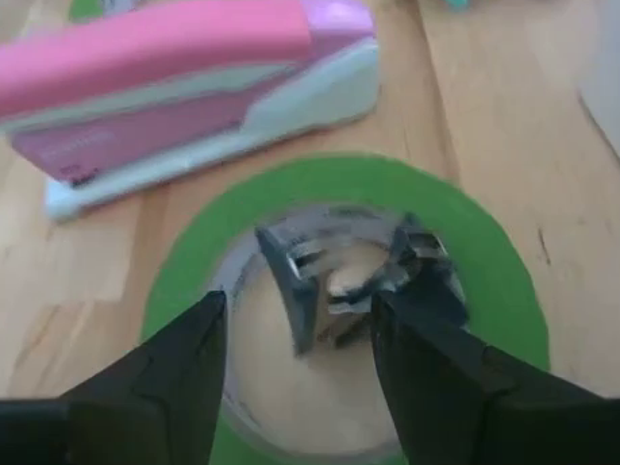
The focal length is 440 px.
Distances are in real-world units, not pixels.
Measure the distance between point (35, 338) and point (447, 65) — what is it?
0.215 m

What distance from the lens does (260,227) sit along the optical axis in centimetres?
15.3

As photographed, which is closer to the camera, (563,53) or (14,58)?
(14,58)

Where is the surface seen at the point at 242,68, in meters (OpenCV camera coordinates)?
(-0.025, -0.061, 0.160)

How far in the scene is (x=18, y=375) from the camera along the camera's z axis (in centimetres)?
16.6

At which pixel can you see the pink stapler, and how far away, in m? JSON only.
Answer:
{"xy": [158, 69], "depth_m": 0.152}

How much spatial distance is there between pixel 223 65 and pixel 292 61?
2.6 centimetres

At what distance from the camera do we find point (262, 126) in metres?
0.186

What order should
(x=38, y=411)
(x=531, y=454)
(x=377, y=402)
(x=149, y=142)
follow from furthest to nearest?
(x=149, y=142)
(x=377, y=402)
(x=531, y=454)
(x=38, y=411)

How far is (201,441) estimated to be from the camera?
76 millimetres

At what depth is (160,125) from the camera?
0.174 meters

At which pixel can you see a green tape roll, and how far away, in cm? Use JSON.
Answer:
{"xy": [481, 258], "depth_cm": 13.1}

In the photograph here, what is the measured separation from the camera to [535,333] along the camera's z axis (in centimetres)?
12.0

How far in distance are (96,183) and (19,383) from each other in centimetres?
9.1

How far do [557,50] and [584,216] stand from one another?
81 millimetres

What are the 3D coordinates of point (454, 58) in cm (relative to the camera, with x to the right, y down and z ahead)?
(6.4, -7.8, 20.3)

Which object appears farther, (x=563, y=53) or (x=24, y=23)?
(x=24, y=23)

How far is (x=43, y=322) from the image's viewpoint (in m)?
0.177

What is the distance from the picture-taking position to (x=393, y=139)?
188 mm
